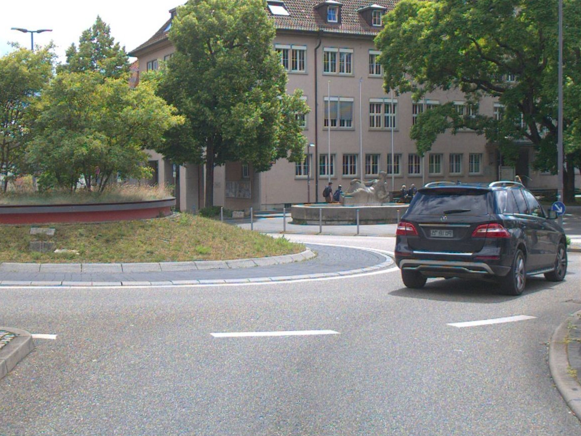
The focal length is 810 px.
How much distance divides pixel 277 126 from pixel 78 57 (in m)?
27.6

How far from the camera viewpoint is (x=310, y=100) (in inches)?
2188

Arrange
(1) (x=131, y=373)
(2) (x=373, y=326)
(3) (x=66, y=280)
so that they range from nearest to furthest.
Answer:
(1) (x=131, y=373) → (2) (x=373, y=326) → (3) (x=66, y=280)

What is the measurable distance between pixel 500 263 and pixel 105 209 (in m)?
9.02

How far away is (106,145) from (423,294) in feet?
27.4

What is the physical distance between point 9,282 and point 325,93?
145 feet

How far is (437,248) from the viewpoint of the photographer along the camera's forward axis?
1299cm

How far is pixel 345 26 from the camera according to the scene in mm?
57488

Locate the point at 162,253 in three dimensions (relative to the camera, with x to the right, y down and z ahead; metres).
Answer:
(-2.65, 0.70, 16.68)

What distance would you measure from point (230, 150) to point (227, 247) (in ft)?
80.8

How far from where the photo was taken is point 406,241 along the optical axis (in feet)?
43.5

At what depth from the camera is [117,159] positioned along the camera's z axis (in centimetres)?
1807

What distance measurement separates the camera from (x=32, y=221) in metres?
17.3

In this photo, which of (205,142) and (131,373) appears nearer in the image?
(131,373)

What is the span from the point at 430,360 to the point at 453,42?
36.3 m

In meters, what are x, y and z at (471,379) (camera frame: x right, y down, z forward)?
(1.56, 1.33, 7.18)

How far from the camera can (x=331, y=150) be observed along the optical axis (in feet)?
170

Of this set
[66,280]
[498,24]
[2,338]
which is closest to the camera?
[2,338]

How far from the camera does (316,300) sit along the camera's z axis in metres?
12.0

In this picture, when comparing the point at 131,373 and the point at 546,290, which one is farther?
the point at 546,290

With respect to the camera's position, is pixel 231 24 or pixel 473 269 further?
pixel 231 24

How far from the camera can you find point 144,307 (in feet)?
35.4

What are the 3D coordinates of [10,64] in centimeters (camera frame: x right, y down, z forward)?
(-663, -347, 1864)
